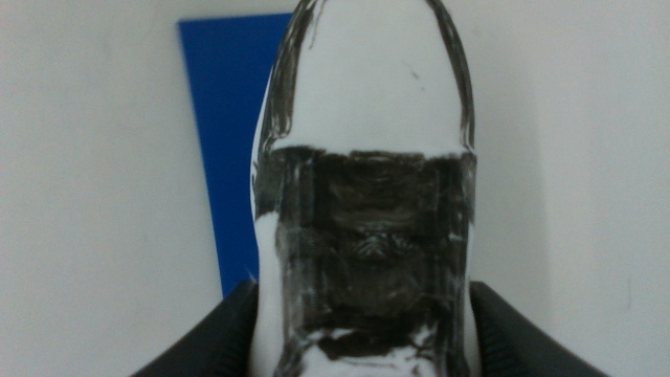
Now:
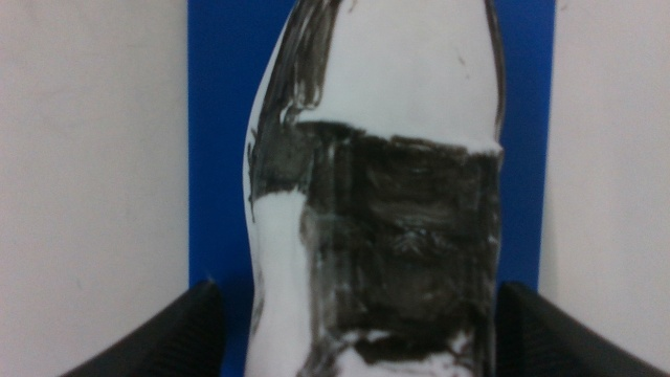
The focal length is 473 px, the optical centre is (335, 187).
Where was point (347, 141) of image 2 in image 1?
moved
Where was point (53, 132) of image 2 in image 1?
[136, 129]
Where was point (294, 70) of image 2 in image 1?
moved
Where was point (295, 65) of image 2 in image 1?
moved
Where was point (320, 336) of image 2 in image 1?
moved
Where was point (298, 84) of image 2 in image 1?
moved
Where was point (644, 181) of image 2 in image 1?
[554, 170]
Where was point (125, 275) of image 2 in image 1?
[184, 232]
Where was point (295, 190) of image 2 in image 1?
moved
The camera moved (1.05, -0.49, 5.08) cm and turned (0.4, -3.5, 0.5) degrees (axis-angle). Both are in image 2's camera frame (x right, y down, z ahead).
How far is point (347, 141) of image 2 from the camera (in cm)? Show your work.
In image 1: it moved, so can't triangulate
Depth ≈ 8.6 cm
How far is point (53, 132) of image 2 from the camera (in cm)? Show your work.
In image 1: (136, 129)
Lens distortion: small
Corrected for the turn = (136, 129) rotated by (-0.4, 3.5, -0.5) degrees = (169, 135)
Parallax in x = 169 − 53 = 116 px
Pixels from centre = 169 − 335 = -166 px
Depth = (focal length × move right − pixels from centre × move ahead) / parallax = (473 × 1.05 − (-166) × 5.08) / 116 = (496.65 − (-843.28)) / 116 = 1339.93 / 116 = 11.6 cm
